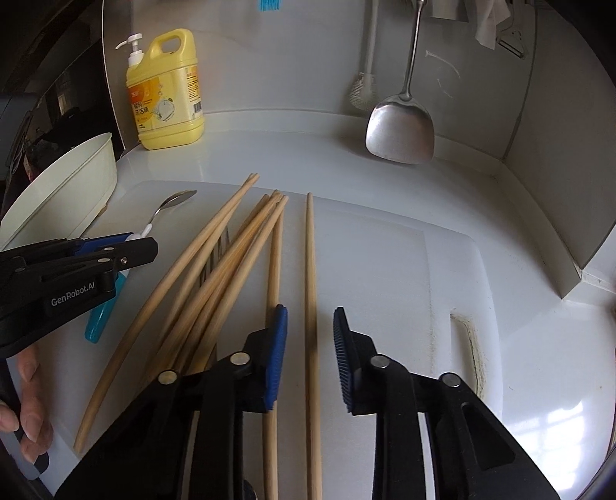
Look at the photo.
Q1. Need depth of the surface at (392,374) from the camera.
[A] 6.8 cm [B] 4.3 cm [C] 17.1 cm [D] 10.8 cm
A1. A

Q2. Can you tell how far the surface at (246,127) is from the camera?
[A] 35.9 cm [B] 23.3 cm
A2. A

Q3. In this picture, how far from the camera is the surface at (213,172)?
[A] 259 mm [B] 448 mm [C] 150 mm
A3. A

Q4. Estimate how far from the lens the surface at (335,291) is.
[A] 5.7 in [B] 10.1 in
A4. A

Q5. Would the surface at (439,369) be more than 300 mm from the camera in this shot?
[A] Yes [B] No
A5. B

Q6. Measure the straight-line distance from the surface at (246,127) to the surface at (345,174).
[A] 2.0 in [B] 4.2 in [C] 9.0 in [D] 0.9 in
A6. C

